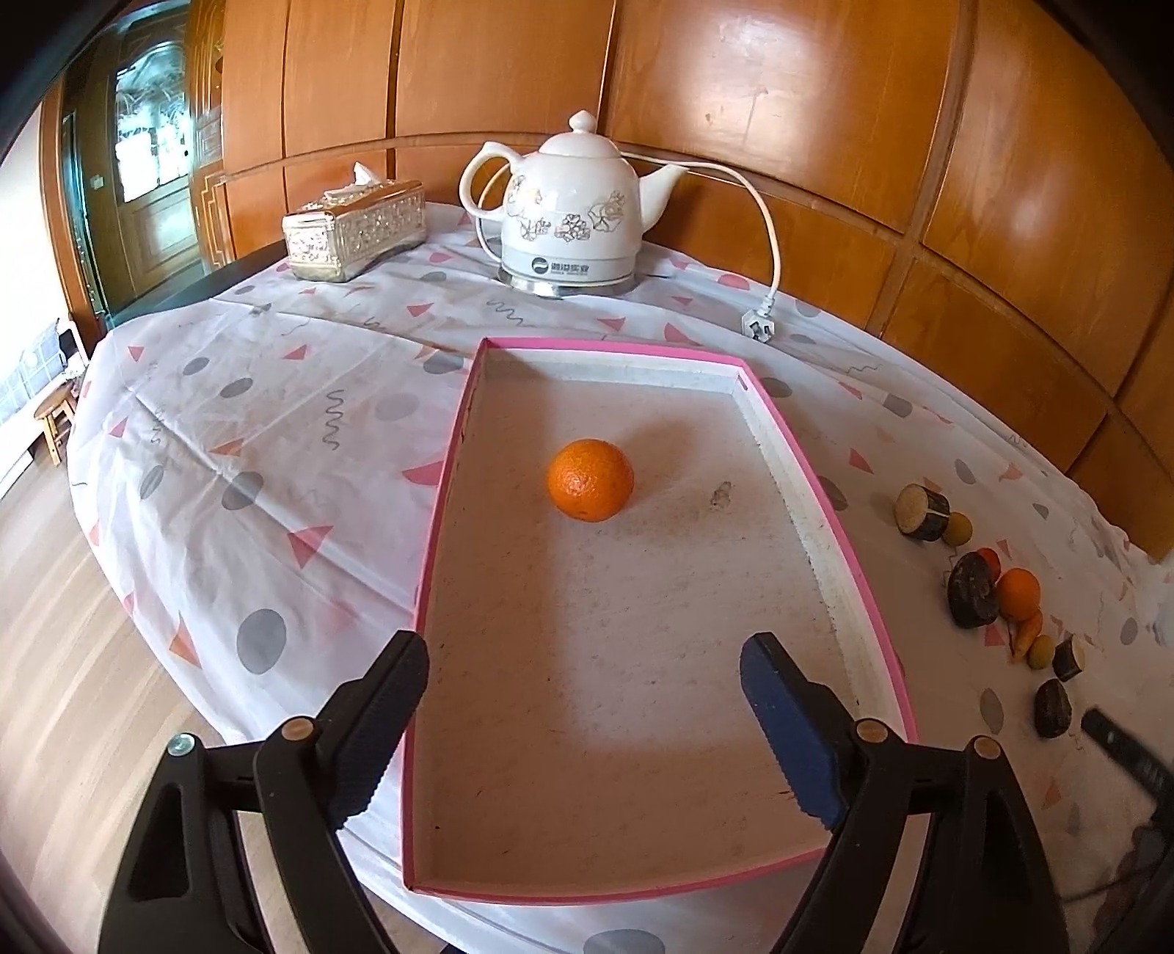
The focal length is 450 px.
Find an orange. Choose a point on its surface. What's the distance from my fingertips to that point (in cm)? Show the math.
Where the fingertips would meet: at (581, 629), depth ≈ 13.1 cm
Orange: at (588, 475), depth ≈ 19.7 cm
Ahead = object depth - fingertip depth = 19.7 - 13.1 = 6.6 cm
Right of the fingertips ≈ 0.3 cm
Down from the fingertips ≈ -5.1 cm
Straight-line distance = sqrt(ahead^2 + right^2 + down^2) = sqrt(6.6^2 + 0.3^2 + (-5.1)^2) = 8.3 cm
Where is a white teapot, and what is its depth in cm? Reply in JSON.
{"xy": [577, 210], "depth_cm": 35.1}
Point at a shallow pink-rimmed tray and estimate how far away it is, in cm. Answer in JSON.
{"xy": [585, 750], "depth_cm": 14.9}
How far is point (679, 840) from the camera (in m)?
0.128
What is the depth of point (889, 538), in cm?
24.7
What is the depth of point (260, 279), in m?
0.456
